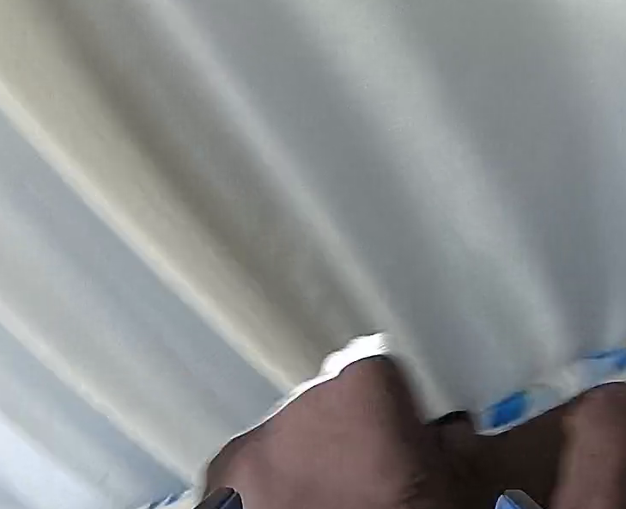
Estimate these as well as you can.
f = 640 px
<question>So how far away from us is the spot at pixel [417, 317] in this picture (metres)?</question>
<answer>0.511 m</answer>
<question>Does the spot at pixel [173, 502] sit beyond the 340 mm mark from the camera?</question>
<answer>Yes</answer>
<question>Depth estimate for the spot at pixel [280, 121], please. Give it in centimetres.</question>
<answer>45.3 cm</answer>
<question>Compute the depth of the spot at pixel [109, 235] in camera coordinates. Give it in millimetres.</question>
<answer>532 mm</answer>
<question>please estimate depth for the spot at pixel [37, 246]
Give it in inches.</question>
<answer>21.6 in</answer>
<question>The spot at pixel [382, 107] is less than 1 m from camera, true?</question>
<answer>Yes</answer>
